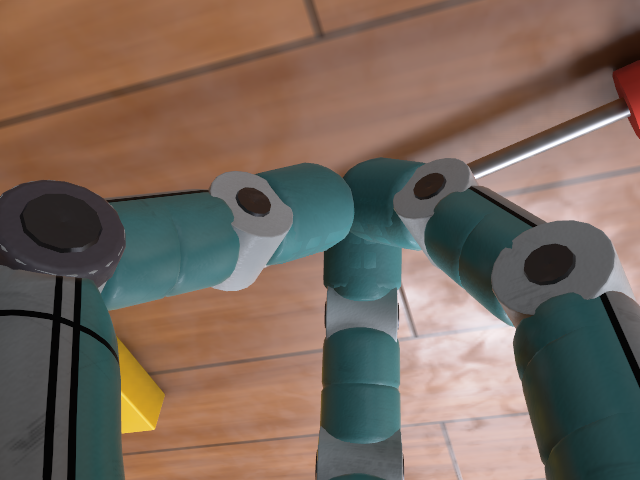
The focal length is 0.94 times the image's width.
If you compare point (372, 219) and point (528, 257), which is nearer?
point (528, 257)

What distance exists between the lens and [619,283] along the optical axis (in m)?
0.069

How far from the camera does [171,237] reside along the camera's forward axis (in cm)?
7.8

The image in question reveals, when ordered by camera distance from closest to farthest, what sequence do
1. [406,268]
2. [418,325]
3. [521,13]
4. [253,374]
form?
[521,13] < [406,268] < [418,325] < [253,374]

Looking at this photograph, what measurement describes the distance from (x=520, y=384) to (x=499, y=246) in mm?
438

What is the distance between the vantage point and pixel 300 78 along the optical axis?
311 mm

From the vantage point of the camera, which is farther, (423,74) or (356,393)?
(423,74)

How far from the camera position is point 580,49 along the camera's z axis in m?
0.291

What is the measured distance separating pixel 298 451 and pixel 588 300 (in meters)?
0.547

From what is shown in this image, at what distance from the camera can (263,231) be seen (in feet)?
0.286

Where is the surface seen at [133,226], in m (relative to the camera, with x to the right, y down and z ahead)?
(-0.023, -0.002, 0.075)

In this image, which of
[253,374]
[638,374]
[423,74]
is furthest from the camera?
[253,374]

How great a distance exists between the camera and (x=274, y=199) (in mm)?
93

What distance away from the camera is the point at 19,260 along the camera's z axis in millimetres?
65

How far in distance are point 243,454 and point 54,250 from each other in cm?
56.0

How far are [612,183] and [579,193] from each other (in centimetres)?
1.8

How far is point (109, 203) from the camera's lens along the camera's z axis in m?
0.077

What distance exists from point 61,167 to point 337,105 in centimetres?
17.1

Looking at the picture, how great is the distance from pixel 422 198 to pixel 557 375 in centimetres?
4.0

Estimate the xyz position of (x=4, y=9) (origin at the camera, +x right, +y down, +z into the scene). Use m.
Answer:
(-0.155, -0.113, 0.296)

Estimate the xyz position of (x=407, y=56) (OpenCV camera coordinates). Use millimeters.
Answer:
(44, -91, 299)

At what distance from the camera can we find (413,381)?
486 millimetres
